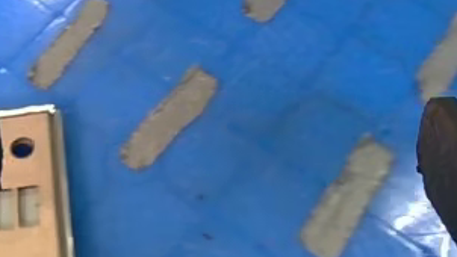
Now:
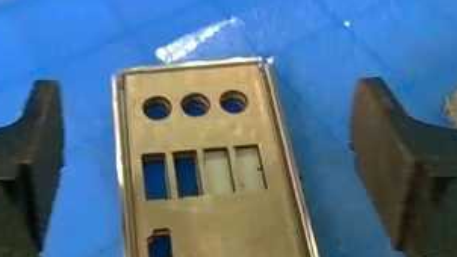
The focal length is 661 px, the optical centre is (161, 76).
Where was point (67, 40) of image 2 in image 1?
out of view
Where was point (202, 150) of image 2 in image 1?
moved
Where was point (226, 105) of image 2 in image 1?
moved
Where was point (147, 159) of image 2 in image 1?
moved
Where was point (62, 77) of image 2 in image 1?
out of view
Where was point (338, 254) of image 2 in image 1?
out of view
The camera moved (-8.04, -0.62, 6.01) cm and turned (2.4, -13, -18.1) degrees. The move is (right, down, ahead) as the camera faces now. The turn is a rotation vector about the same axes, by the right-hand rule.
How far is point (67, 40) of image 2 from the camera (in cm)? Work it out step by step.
Match in image 1: out of view, so can't triangulate
Depth by eye ≈ 22.8 cm
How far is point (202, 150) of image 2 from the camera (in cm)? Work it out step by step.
Match in image 1: it moved, so can't triangulate
Depth by eye ≈ 19.3 cm
